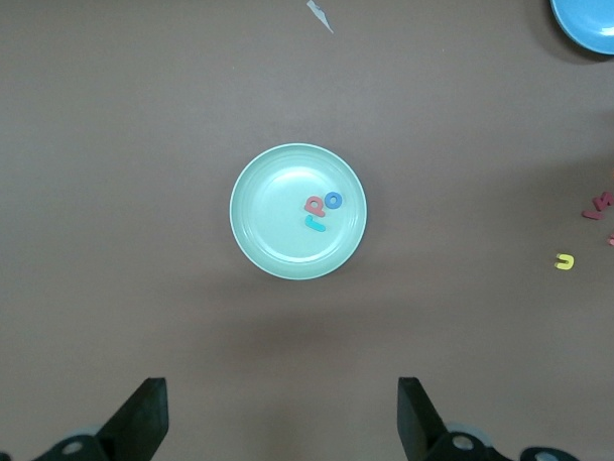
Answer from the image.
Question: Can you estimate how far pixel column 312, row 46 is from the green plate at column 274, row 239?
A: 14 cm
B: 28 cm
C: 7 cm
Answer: B: 28 cm

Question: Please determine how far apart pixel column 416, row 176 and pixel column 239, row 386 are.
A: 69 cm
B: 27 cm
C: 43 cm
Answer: C: 43 cm

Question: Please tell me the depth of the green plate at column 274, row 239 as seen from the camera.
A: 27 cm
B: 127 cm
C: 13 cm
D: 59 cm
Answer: D: 59 cm

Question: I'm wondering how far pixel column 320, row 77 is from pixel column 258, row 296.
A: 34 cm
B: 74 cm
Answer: A: 34 cm

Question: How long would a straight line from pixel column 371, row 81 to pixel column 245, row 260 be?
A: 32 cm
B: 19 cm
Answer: A: 32 cm

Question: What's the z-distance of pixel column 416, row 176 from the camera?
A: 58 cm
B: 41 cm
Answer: A: 58 cm

